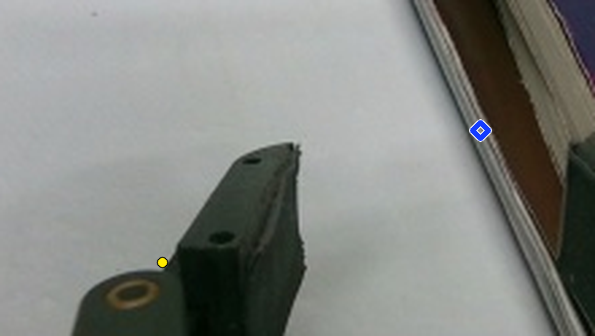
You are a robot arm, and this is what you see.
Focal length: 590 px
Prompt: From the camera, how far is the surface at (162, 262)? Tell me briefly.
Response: 0.130 metres or so.

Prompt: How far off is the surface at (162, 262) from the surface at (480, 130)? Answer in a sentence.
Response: It's about 0.087 metres.

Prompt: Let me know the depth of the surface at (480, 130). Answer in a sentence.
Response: The surface at (480, 130) sits about 0.155 metres away.

